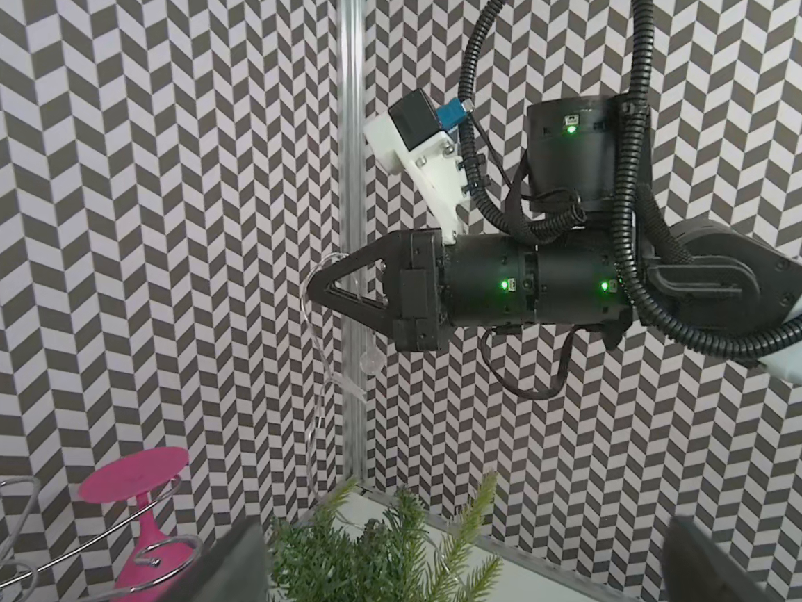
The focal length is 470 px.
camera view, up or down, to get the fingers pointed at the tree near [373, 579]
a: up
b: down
b
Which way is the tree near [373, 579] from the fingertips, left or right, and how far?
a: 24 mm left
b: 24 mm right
a
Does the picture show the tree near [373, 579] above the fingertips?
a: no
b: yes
a
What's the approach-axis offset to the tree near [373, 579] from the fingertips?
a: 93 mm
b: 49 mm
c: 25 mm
a
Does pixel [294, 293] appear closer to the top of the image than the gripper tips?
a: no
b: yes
b
